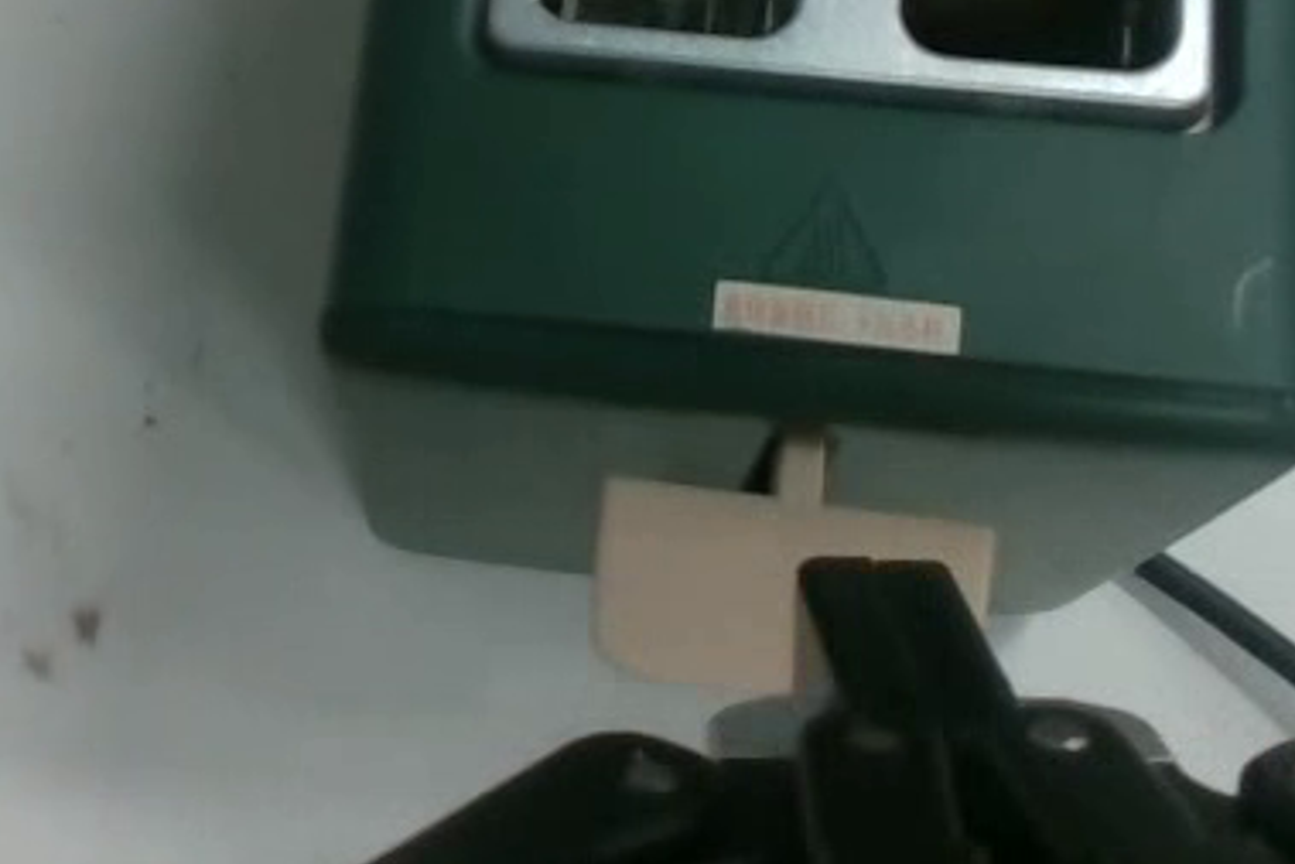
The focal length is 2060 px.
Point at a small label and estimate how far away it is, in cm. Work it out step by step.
Position in the image: (838, 319)
Endpoints: (717, 304), (958, 331)
Apparent span = √((958 − 717)² + (331 − 304)²) = 243 px
Real span ≈ 2.9 cm
Distance from the camera = focal length × real span / apparent span = 2060 × 2.9 / 243 = 24.6 cm
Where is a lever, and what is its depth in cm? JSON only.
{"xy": [722, 595], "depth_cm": 25.8}
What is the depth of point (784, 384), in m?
0.253
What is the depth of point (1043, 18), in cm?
29.5
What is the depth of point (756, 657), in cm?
25.7
